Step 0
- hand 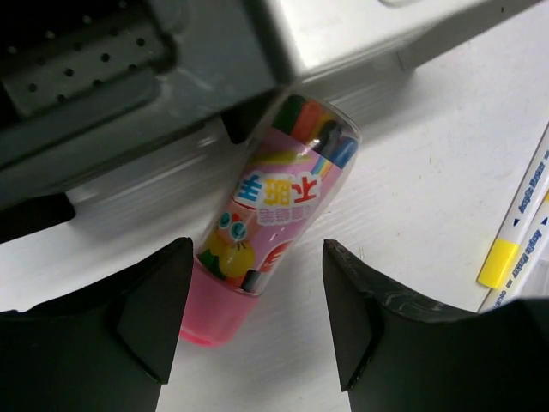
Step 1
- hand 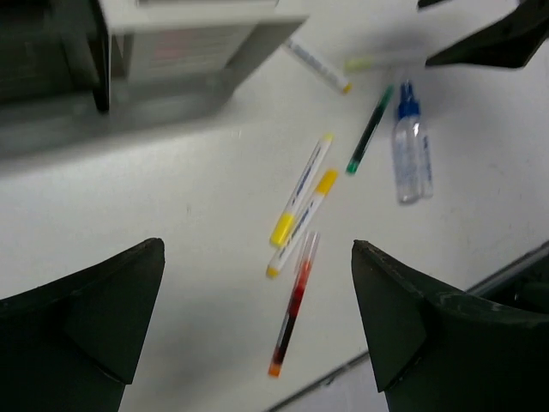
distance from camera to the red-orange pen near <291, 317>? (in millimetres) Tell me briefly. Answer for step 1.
Looks like 320 millimetres.
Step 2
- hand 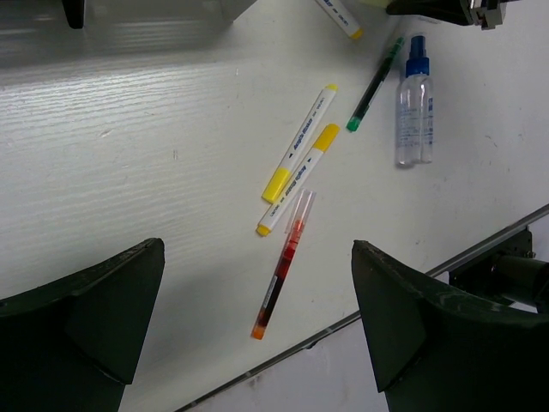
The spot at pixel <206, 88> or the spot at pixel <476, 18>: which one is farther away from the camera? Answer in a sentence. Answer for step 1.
My answer is the spot at pixel <476, 18>.
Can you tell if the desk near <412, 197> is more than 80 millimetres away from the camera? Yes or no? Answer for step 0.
yes
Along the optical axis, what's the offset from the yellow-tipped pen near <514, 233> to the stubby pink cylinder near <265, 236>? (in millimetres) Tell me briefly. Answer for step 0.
Close to -57 millimetres.
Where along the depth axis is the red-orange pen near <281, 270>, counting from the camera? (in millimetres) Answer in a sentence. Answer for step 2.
The depth is 304 millimetres.
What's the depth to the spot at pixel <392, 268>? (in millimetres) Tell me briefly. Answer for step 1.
Approximately 105 millimetres.
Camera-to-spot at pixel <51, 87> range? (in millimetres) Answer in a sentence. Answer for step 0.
It's roughly 149 millimetres from the lens.
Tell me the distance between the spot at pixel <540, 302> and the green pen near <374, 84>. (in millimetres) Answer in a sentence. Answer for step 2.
It's about 335 millimetres.
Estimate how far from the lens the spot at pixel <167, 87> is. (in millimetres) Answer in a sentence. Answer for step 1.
I'd estimate 279 millimetres.
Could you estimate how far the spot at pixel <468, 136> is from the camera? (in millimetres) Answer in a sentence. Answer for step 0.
I'd say 203 millimetres.
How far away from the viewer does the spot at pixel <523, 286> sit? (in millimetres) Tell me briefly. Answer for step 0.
217 millimetres or so.
